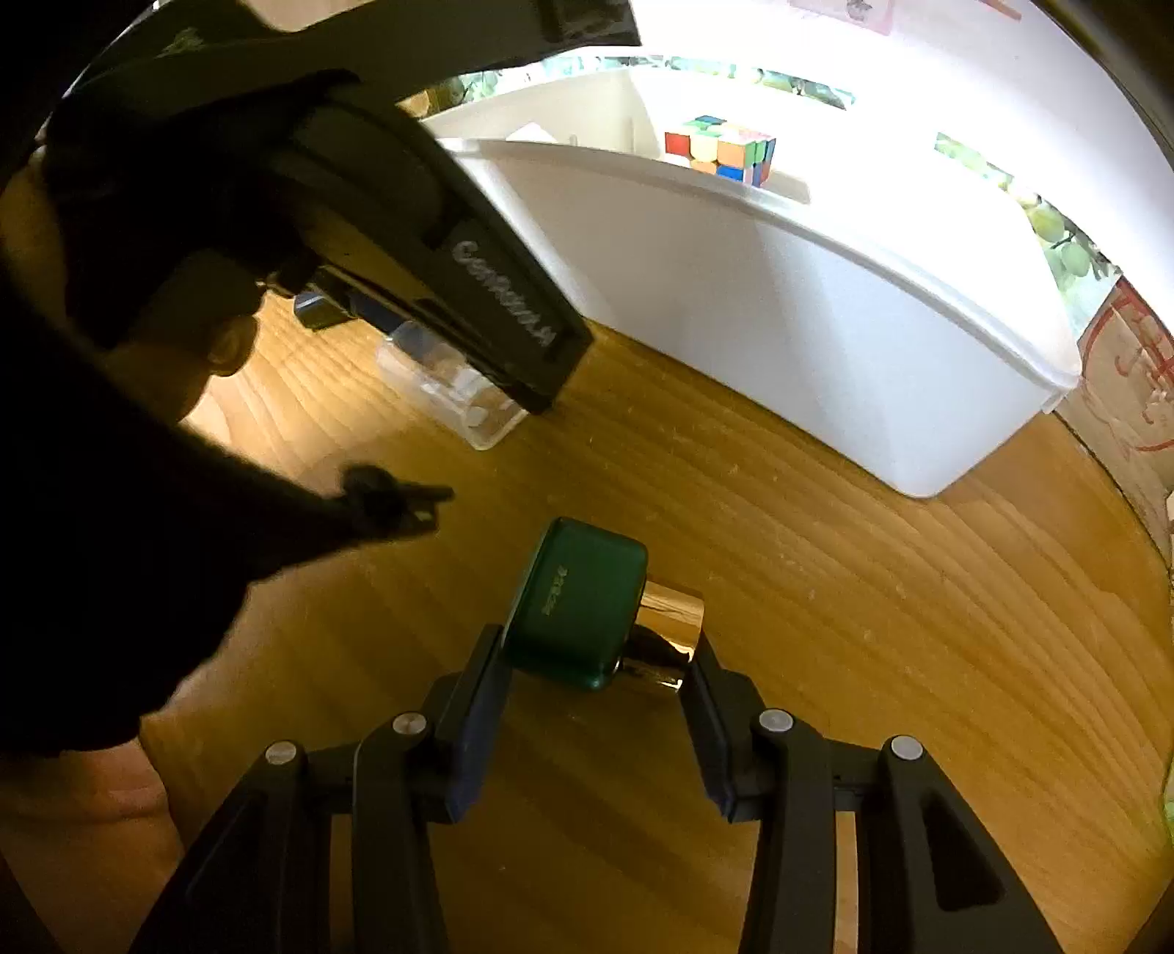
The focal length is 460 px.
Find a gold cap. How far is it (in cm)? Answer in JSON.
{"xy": [666, 630], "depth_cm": 10.0}
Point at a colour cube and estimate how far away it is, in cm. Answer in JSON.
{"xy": [727, 150], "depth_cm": 19.4}
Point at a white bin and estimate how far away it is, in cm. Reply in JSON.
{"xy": [890, 312], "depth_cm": 9.2}
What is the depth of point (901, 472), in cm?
13.5
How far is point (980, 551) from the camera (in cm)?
13.5
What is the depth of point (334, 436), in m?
0.178
